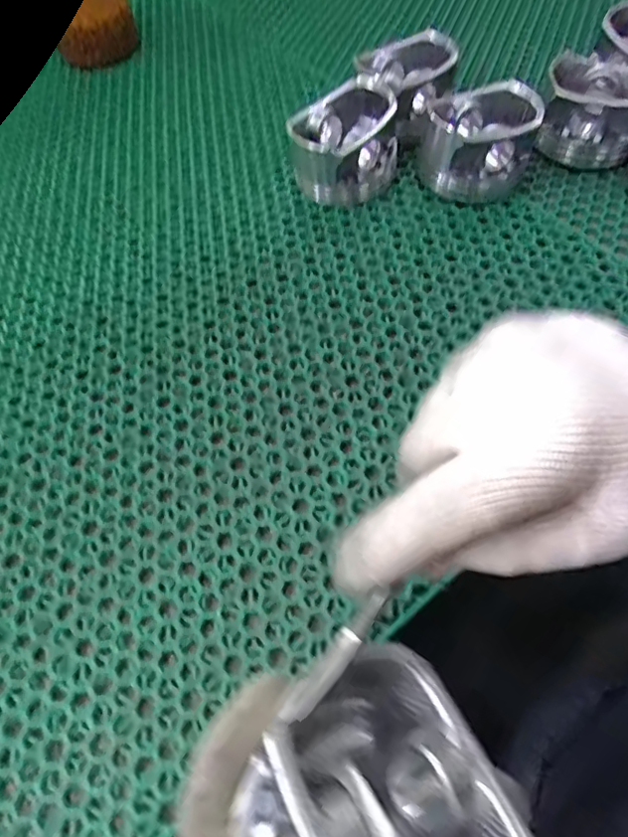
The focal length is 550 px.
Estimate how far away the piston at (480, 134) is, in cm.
39.0
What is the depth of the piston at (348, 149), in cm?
39.8
